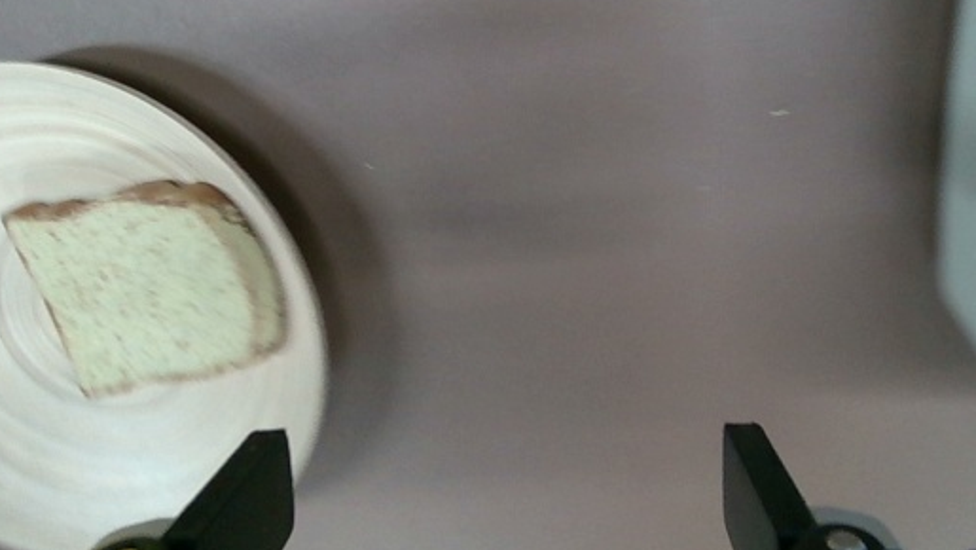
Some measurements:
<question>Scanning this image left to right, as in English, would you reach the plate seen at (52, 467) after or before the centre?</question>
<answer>Before</answer>
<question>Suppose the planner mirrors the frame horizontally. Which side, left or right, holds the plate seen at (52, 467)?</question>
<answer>Right</answer>
